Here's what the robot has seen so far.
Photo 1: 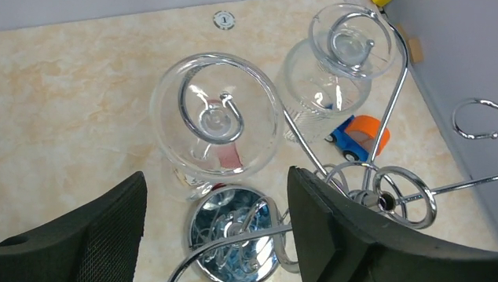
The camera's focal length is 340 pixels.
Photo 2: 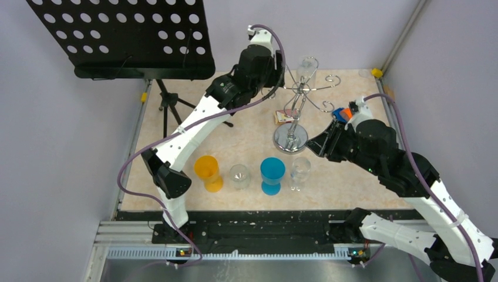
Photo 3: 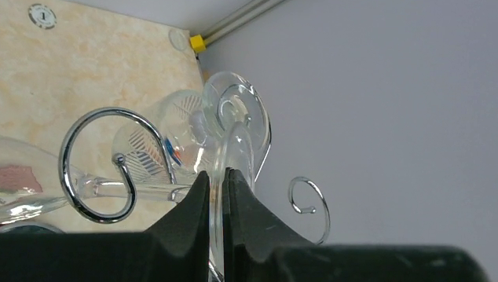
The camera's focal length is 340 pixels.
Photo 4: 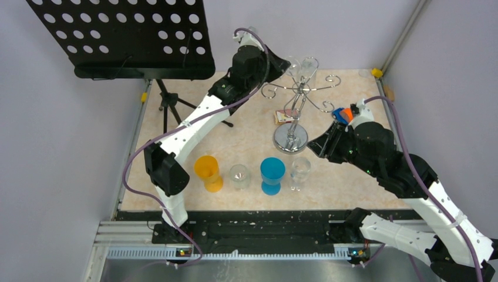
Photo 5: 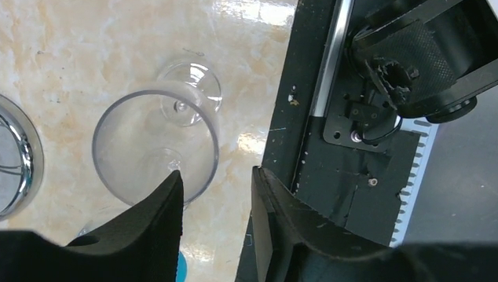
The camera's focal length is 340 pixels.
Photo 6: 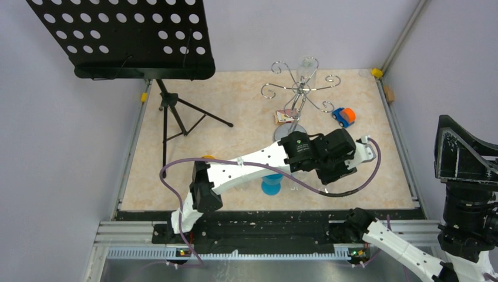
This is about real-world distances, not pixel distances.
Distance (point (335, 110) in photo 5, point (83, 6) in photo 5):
272 millimeters.
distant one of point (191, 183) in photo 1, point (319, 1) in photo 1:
Point (319, 1) in photo 1.
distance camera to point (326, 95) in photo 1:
246 millimeters.
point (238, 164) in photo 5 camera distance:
363 millimeters.
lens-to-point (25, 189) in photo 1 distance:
440 millimeters.
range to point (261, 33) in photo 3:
747 millimeters.
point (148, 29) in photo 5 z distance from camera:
330 millimeters.
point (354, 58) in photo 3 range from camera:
646 millimeters.
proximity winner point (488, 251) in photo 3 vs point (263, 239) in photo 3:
Point (263, 239) in photo 3.
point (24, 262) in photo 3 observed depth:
31 millimeters.
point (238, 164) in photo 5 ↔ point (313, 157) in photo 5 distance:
79 millimeters.
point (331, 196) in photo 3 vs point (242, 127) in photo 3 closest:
Point (242, 127) in photo 3.
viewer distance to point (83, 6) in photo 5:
321 millimeters.
